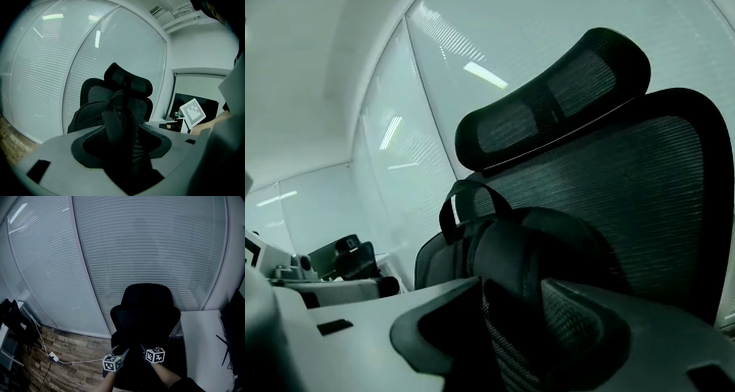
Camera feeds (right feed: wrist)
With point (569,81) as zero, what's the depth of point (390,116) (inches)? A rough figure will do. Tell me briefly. 29 inches, approximately.
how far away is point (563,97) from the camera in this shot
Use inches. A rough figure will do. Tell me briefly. Approximately 8 inches.
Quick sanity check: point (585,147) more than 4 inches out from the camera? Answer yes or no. yes
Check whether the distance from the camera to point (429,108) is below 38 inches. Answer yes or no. yes
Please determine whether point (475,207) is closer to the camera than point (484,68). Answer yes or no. yes
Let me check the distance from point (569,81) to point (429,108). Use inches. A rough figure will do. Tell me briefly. ~27 inches
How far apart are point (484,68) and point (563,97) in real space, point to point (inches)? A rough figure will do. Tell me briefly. About 17 inches, straight-line.
